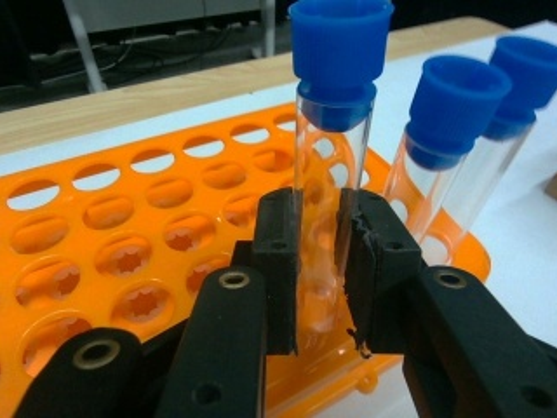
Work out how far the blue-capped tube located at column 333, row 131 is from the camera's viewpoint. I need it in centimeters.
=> 6.4 cm
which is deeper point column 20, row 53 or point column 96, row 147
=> point column 20, row 53
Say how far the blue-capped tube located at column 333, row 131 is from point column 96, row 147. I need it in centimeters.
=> 22.1 cm
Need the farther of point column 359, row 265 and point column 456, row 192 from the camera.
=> point column 456, row 192
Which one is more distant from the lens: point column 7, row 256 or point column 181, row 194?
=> point column 181, row 194
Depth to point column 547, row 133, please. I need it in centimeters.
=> 27.1 cm
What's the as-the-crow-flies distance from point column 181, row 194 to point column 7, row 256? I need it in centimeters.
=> 5.9 cm
